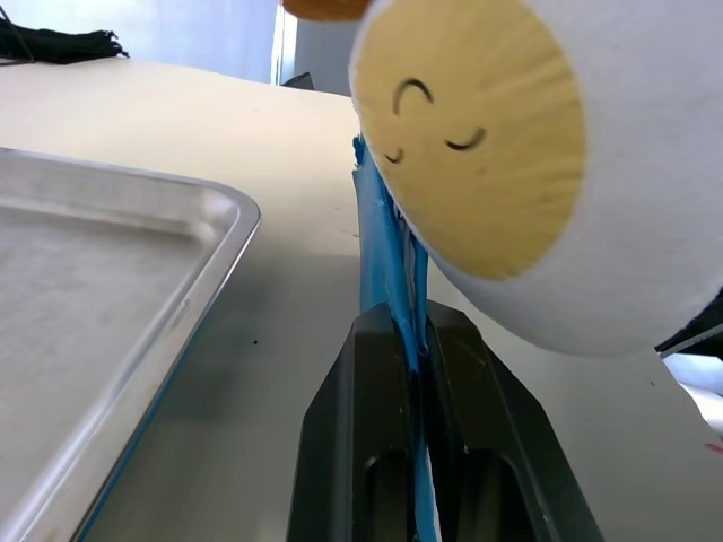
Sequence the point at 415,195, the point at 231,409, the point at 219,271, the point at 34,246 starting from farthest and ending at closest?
1. the point at 34,246
2. the point at 219,271
3. the point at 231,409
4. the point at 415,195

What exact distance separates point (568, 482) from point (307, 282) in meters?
0.176

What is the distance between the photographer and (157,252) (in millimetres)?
229

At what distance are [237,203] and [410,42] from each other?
0.180 metres

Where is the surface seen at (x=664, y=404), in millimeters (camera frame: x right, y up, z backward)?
(129, -56, -187)

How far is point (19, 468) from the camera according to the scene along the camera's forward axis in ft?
0.409

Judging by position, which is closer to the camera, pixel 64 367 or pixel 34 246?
pixel 64 367

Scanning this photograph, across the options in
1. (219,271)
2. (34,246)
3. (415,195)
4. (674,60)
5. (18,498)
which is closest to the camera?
(674,60)

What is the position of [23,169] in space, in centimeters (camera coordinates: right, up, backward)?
(-19.5, 5.9, -25.1)

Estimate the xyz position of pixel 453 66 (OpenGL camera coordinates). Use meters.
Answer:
(0.014, 0.032, -0.069)

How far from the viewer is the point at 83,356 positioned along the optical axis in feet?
0.535

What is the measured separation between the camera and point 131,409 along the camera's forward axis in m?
0.122

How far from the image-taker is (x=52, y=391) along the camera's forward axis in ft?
0.486

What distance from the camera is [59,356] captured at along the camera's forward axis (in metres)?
0.161

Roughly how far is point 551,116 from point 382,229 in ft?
0.146

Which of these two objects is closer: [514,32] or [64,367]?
[514,32]

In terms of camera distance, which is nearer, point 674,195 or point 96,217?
point 674,195

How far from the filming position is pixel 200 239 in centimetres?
24.1

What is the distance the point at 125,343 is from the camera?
171 mm

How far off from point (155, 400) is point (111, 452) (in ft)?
0.061

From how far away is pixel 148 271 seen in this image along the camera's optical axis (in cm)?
21.4

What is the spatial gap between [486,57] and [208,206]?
0.210 meters
